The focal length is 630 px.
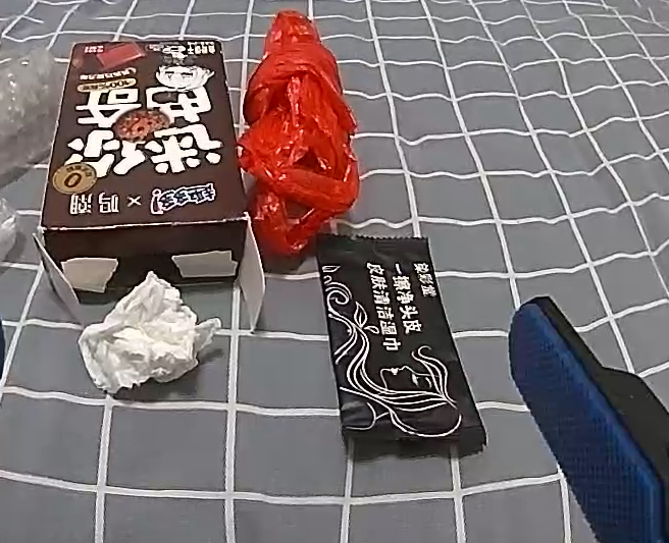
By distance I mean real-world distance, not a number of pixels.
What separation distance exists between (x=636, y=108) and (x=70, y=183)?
1.279 ft

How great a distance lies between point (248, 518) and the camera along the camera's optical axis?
22.9 centimetres

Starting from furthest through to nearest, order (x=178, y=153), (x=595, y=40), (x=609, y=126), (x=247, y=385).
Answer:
(x=595, y=40), (x=609, y=126), (x=178, y=153), (x=247, y=385)

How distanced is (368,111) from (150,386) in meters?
0.231

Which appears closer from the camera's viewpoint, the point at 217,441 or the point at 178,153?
the point at 217,441

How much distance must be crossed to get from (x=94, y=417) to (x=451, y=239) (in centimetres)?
20.0

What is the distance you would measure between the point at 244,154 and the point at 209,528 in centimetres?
16.7

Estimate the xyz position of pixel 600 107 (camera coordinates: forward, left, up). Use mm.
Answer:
(422, -198, 111)

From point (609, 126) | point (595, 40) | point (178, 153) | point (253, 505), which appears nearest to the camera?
point (253, 505)

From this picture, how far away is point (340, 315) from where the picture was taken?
0.287 meters

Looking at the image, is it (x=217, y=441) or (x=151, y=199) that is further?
(x=151, y=199)

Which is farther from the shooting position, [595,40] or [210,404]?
[595,40]

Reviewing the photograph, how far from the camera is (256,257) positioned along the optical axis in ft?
0.895

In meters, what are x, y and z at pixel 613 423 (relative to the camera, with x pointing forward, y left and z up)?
(0.083, -0.040, -0.023)

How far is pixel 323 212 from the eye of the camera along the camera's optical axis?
0.300m

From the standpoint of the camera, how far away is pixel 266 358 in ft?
0.883

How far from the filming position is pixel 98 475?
226 mm

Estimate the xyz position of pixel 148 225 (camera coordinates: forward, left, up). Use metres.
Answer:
(0.256, 0.078, 0.018)

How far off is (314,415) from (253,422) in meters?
0.025

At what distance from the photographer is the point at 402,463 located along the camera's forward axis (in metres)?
0.252

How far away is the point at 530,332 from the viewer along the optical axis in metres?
0.111

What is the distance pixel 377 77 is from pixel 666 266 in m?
0.231

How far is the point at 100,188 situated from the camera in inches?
10.41
